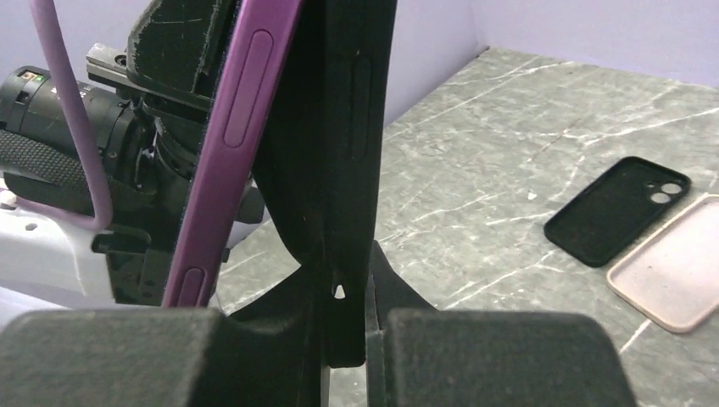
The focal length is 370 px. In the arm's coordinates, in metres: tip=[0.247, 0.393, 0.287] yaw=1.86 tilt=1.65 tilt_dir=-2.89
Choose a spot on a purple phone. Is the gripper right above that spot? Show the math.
Purple phone: pixel (265, 23)
Where the gripper would land: below the image
Offset right in the image ≈ 0.031 m
Offset up in the image ≈ -0.034 m (measured parallel to the ground, though from here the point appears above the landing spot)
Image right, in the arm's axes = (cos(yaw), sin(yaw)) = (cos(1.86), sin(1.86)) = (-0.285, 0.958)
Image up, in the arm's axes = (-sin(yaw), cos(yaw)) = (-0.958, -0.285)
Move = offset right × image right + offset up × image up = 0.031 × (-0.285, 0.958) + (-0.034) × (-0.958, -0.285) = (0.024, 0.039) m
Target = tip + move = (0.247, 0.393) + (0.024, 0.039) = (0.271, 0.432) m
Distance to move = √(0.024² + 0.039²) = 0.046 m
Lined up (within 0.02 m)? 0.046 ≥ 0.02, so no
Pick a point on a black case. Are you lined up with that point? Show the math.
Black case: pixel (612, 211)
Where the gripper would land: below the image
Offset right in the image ≈ 0.189 m
Offset up in the image ≈ 0.193 m
Image right, in the arm's axes = (cos(yaw), sin(yaw)) = (cos(1.86), sin(1.86)) = (-0.285, 0.958)
Image up, in the arm's axes = (-sin(yaw), cos(yaw)) = (-0.958, -0.285)
Move = offset right × image right + offset up × image up = 0.189 × (-0.285, 0.958) + 0.193 × (-0.958, -0.285) = (-0.239, 0.126) m
Target = tip + move = (0.247, 0.393) + (-0.239, 0.126) = (0.008, 0.519) m
Distance to move = √((-0.239)² + 0.126²) = 0.270 m
Lined up (within 0.02 m)? 0.270 ≥ 0.02, so no
